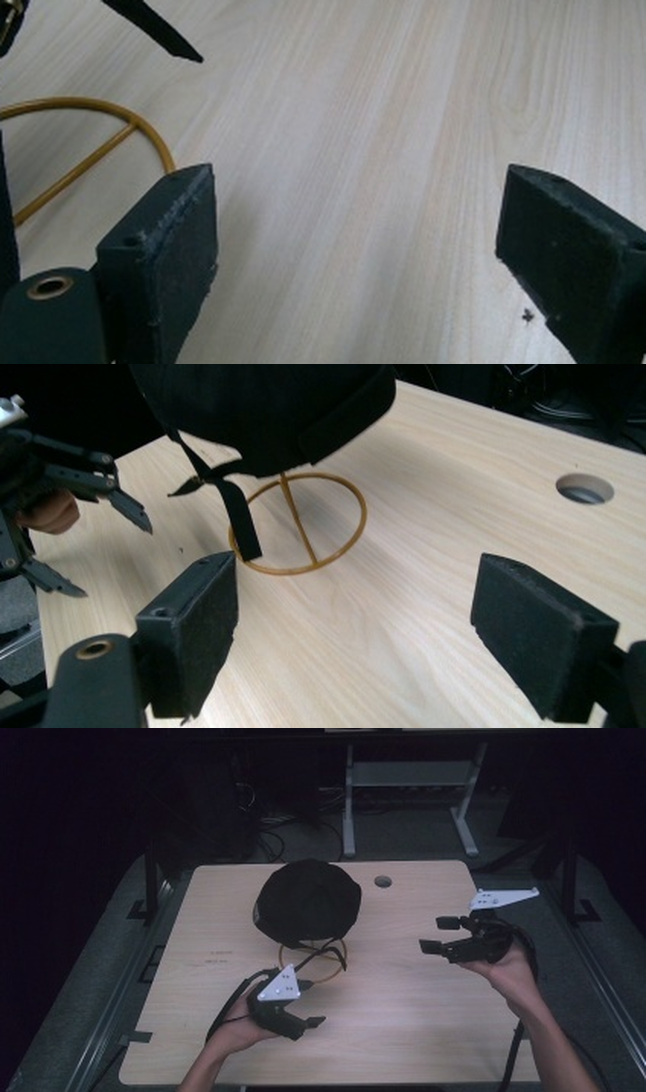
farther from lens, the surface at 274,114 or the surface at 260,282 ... surface at 274,114
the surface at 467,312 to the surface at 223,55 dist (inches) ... 7
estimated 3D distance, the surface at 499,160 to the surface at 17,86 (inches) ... 11
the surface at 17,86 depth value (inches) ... 10
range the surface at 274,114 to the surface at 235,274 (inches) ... 3
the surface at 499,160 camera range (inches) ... 8
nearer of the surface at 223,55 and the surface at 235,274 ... surface at 235,274
